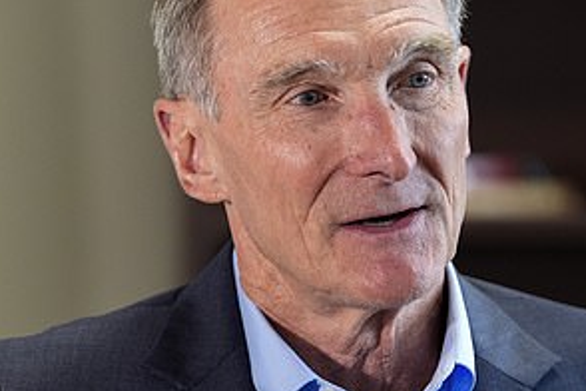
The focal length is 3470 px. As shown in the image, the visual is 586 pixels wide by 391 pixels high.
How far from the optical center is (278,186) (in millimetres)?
3128

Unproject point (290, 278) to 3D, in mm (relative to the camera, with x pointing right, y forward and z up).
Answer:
(-3, 3227, -77)

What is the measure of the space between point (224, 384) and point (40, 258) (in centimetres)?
295

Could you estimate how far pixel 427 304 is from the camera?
11.0ft

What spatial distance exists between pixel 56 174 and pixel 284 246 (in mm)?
3041

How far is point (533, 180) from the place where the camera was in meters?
5.98

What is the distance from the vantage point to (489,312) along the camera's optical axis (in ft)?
11.5

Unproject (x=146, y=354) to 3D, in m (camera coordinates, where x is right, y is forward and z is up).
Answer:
(-0.14, 3.39, -0.15)

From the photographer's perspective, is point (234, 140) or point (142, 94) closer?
point (234, 140)

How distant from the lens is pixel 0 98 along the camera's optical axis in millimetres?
6144

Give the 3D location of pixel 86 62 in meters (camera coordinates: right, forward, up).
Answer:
(-0.37, 6.16, 0.24)

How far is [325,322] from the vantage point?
3.25 metres

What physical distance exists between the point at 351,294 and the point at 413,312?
0.81 feet

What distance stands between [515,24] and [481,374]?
2.98m

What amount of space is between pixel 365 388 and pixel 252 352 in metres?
0.12

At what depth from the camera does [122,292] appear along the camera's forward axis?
6.24 meters

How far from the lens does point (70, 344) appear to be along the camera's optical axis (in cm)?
344

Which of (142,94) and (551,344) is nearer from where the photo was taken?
(551,344)

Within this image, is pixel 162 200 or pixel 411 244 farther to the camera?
pixel 162 200

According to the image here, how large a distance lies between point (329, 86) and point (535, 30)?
3.23 meters

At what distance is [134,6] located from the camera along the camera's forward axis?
6.16 m
